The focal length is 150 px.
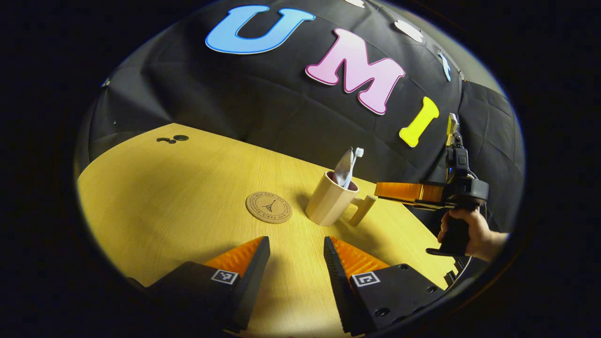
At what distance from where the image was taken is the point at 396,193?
0.21 m

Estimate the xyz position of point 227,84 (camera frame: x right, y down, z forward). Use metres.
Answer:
(-0.230, -0.313, 0.353)

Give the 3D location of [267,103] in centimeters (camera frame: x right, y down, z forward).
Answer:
(-10.4, -24.8, 42.7)

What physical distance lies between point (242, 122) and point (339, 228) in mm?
468

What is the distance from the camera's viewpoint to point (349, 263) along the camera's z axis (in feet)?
0.30

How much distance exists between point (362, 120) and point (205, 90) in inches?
22.25

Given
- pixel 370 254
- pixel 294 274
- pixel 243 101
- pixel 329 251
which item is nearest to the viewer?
pixel 329 251

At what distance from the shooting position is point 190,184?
8.70 inches

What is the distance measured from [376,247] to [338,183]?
0.629 ft

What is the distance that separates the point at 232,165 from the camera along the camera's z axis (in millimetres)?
349

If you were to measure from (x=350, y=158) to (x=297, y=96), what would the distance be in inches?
12.03

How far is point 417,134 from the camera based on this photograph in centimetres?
54.8

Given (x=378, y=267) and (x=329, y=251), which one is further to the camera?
(x=329, y=251)

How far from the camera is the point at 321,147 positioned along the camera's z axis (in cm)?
56.3

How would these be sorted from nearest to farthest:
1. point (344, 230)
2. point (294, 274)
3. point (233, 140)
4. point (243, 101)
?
point (294, 274) → point (344, 230) → point (243, 101) → point (233, 140)

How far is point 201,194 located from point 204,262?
13.7cm

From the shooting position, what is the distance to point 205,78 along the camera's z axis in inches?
12.43

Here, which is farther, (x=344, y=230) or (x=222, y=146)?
(x=222, y=146)

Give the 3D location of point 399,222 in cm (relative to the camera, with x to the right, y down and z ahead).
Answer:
(35.4, 20.4, 42.4)

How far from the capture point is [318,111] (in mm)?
462

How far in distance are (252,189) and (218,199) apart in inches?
3.35

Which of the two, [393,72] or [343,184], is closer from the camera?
[343,184]

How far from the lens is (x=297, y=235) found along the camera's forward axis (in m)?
0.23
